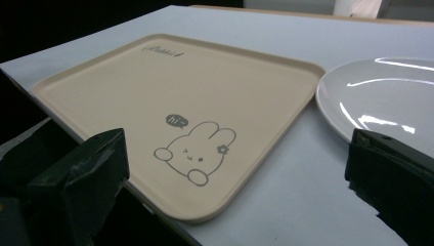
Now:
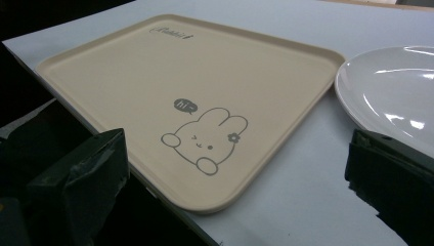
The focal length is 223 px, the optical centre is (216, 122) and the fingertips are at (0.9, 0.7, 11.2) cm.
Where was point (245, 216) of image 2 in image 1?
[234, 224]
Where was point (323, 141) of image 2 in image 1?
[307, 149]
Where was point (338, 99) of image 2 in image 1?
[319, 109]
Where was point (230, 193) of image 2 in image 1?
[220, 201]
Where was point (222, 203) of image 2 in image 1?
[212, 211]
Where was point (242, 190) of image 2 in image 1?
[230, 198]
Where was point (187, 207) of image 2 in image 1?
[179, 217]
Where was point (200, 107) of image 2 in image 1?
[190, 121]
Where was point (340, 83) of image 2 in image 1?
[320, 94]
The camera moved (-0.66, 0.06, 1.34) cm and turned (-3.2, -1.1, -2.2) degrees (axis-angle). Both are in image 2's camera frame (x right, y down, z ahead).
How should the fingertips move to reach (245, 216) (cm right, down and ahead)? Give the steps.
Same point in image 1: (234, 224)
Lens distortion: small
Without the rotation = (234, 224) rotated by (3.2, 1.1, 2.2) degrees = (234, 210)
Shift in x = 234 - 245 = -11 px
Pixels from centre = 234 - 216 = 18 px
Depth = (focal length * move right - pixels from centre * move ahead) / shift = (223 * (-0.66) - 18 * 1.34) / (-11) = (-147.18 - 24.12) / (-11) = -171.3 / (-11) = 15.6 cm
Right of the camera = (x - centre x) * depth / focal length = (245 - 216) * 15.6 / 223 = 2.0 cm
Down from the camera = (y - centre y) * depth / focal length = (216 - 122) * 15.6 / 223 = 6.6 cm
Offset = (right, down, depth) - fingertips = (2.0, 6.6, 15.6) - (0.9, 0.7, 11.2) = (1.1, 5.9, 4.4) cm
Would closing now pinch that exact spot? no
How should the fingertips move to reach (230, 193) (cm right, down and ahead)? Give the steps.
Same point in image 1: (220, 201)
Lens distortion: small
Without the rotation = (220, 201) rotated by (3.2, 1.1, 2.2) degrees = (221, 187)
Shift in x = 221 - 230 = -9 px, too small to triangulate
Depth by eye ~ 16.0 cm
Right of the camera = (x - centre x) * depth / focal length = (230 - 216) * 16.0 / 223 = 1.0 cm
Down from the camera = (y - centre y) * depth / focal length = (193 - 122) * 16.0 / 223 = 5.1 cm
Offset = (right, down, depth) - fingertips = (1.0, 5.1, 16.0) - (0.9, 0.7, 11.2) = (0.1, 4.4, 4.8) cm
Would closing now pinch that exact spot? no
